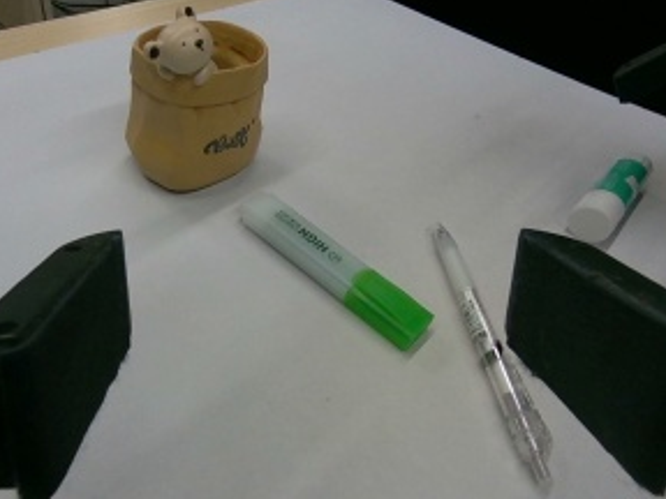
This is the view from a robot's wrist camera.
1. the highlighter seen at (380, 303) how wide
22 millimetres.
2. Now find how far the pen seen at (526, 426) is from the tan pouch-shaped holder seen at (193, 123).
218 millimetres.
3. What is the maximum extent of the highlighter seen at (380, 303)?
118 millimetres.
